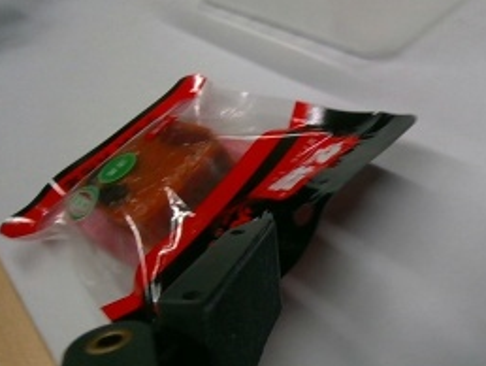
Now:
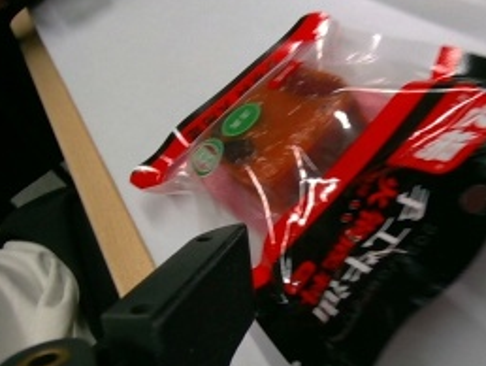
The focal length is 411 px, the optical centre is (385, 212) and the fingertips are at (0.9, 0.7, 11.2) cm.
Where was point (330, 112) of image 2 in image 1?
[199, 157]
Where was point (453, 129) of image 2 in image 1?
[300, 166]
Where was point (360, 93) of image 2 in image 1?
[227, 140]
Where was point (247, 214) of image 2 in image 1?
[121, 250]
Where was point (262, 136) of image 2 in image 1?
[137, 181]
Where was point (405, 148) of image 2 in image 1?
[264, 183]
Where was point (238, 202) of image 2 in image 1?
[112, 241]
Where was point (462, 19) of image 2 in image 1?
[324, 80]
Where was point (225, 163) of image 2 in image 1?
[99, 206]
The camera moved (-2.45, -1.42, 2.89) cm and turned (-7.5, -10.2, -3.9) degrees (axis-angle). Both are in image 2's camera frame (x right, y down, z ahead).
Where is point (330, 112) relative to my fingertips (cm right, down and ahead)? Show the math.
Same point in image 1: (199, 157)
Lens distortion: small
Without the rotation = (199, 157) rotated by (7.5, 10.2, 3.9) degrees = (283, 96)
Disparity in x = 283 − 330 = -47 px
Pixels from centre = 283 − 385 = -102 px
Depth = (focal length × move right − pixels from centre × move ahead) ÷ disparity = (411 × (-2.45) − (-102) × 2.89) ÷ (-47) = (-1006.95 − (-294.78)) ÷ (-47) = -712.17 ÷ (-47) = 15.2 cm
Right of the camera = (x − centre x) × depth ÷ focal length = (330 − 385) × 15.2 ÷ 411 = -2.0 cm
Down from the camera = (y − centre y) × depth ÷ focal length = (112 − 212) × 15.2 ÷ 411 = -3.7 cm
From the fingertips = (right, down, depth) − fingertips = (-2.0, -3.7, 15.2) − (0.9, 0.7, 11.2) = (-2.9, -4.4, 4.0) cm
If I closed now, would that point be between the fingertips? no
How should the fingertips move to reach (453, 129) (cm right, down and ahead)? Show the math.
Same point in image 1: (300, 166)
Lens distortion: small
Without the rotation = (300, 166) rotated by (7.5, 10.2, 3.9) degrees = (378, 109)
Disparity in x = 378 − 453 = -75 px
Pixels from centre = 378 − 385 = -7 px
Depth = (focal length × move right − pixels from centre × move ahead) ÷ disparity = (411 × (-2.45) − (-7) × 2.89) ÷ (-75) = (-1006.95 − (-20.23)) ÷ (-75) = -986.72 ÷ (-75) = 13.2 cm
Right of the camera = (x − centre x) × depth ÷ focal length = (453 − 385) × 13.2 ÷ 411 = 2.2 cm
Down from the camera = (y − centre y) × depth ÷ focal length = (129 − 212) × 13.2 ÷ 411 = -2.7 cm
From the fingertips = (right, down, depth) − fingertips = (2.2, -2.7, 13.2) − (0.9, 0.7, 11.2) = (1.3, -3.4, 2.0) cm
If I closed now, would that point be between the fingertips? no
